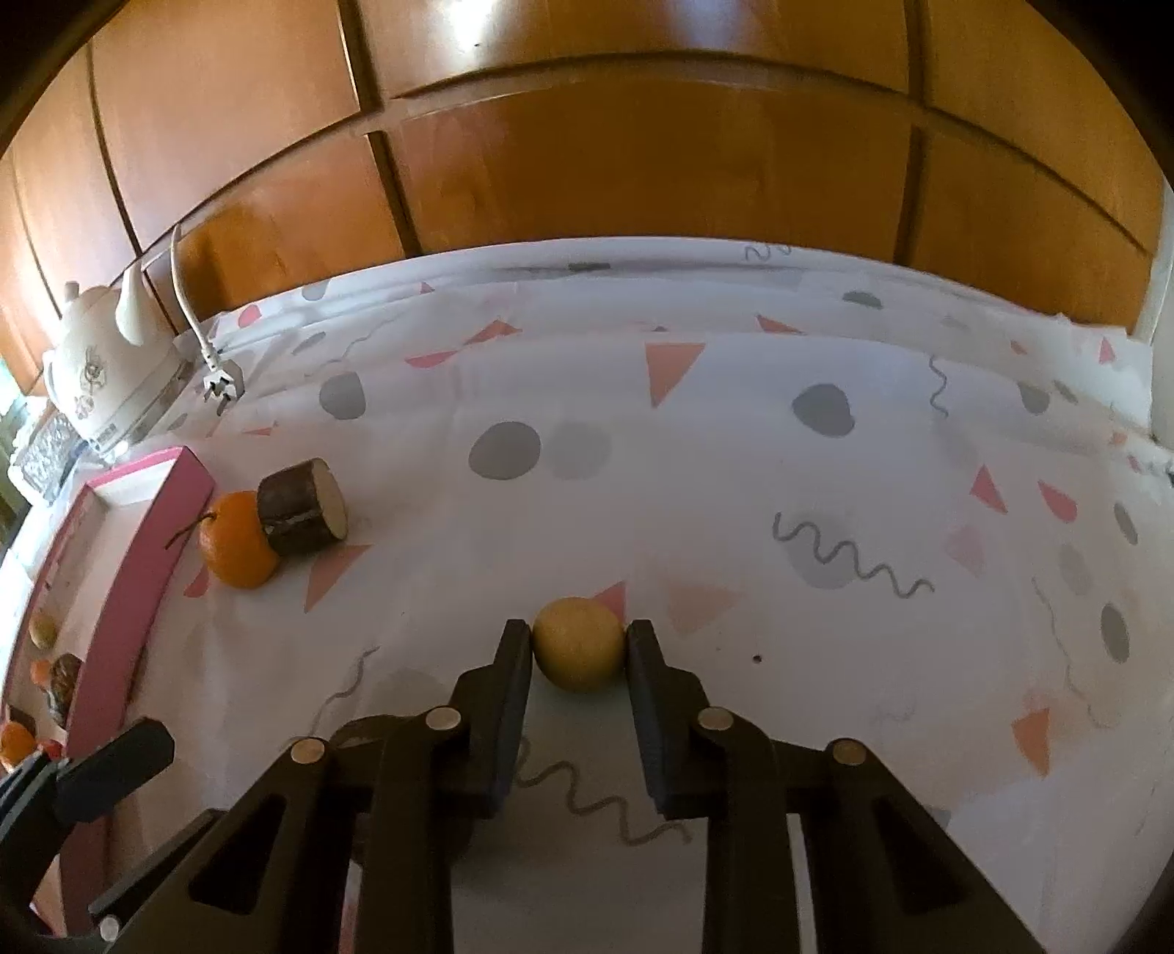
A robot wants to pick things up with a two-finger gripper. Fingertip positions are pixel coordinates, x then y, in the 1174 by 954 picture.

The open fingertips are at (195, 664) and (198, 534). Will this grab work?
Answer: No

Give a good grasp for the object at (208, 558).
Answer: [[338, 456], [341, 586]]

